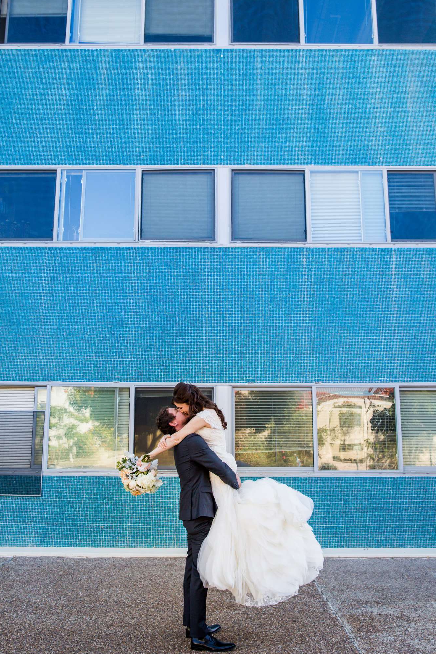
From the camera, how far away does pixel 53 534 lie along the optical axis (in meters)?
7.76

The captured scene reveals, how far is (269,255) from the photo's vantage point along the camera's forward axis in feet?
26.8

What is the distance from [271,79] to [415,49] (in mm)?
2134

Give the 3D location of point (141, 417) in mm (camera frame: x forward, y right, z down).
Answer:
(7901, -972, 1156)

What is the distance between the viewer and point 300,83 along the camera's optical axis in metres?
8.55

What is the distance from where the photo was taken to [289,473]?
7.80 m

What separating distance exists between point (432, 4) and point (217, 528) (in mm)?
8147

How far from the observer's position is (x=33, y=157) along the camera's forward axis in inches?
333

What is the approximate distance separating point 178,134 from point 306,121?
70.4 inches

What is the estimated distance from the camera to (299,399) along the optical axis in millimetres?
7952

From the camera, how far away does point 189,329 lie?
8.02 m

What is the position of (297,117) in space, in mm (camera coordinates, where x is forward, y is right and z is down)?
(8491, 1116, -2936)

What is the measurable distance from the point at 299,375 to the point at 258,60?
448cm

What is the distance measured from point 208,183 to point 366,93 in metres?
2.59

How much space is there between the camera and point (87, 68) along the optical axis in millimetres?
8590

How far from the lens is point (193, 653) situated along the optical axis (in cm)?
439

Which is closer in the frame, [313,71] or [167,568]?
[167,568]

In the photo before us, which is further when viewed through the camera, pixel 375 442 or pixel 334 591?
pixel 375 442

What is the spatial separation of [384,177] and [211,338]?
3.27 m

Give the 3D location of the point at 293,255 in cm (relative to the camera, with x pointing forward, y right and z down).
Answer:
(818, 101, -96)
